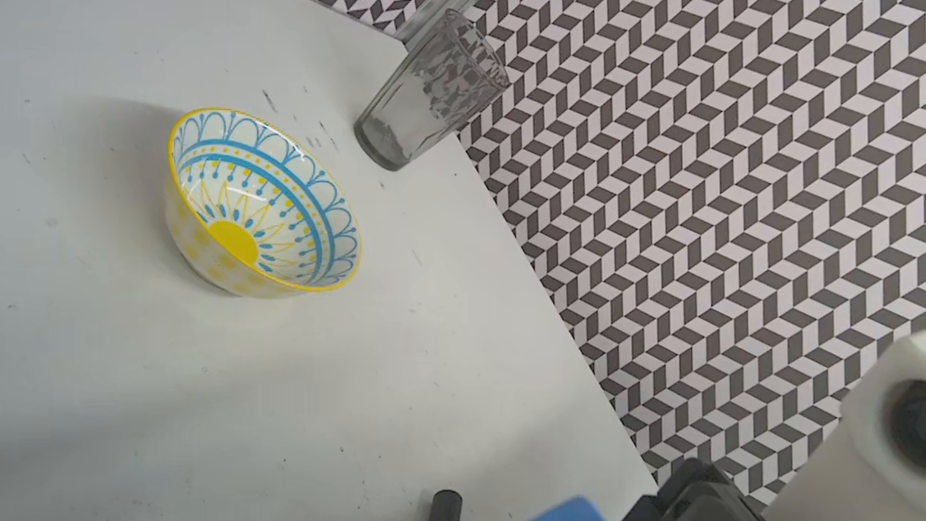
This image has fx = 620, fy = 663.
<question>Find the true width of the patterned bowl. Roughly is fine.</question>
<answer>Approximately 12 cm</answer>
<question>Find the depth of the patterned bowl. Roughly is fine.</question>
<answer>Approximately 41 cm</answer>
